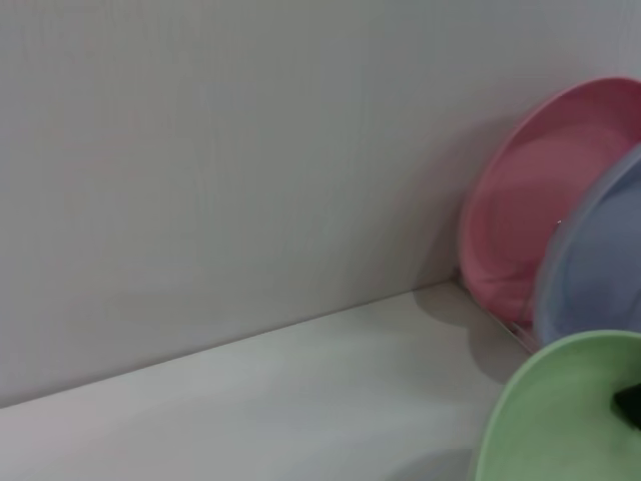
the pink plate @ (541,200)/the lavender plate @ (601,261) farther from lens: the pink plate
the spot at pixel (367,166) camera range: 16.7 inches
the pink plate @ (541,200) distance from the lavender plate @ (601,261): 3.1 inches
